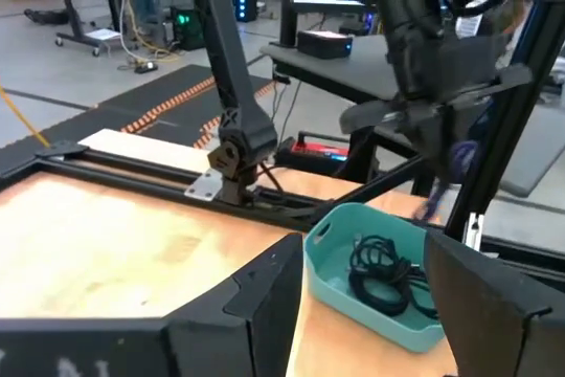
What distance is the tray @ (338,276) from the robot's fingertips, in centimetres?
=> 38.7 cm
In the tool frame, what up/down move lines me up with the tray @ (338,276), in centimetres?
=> 22.3 cm down
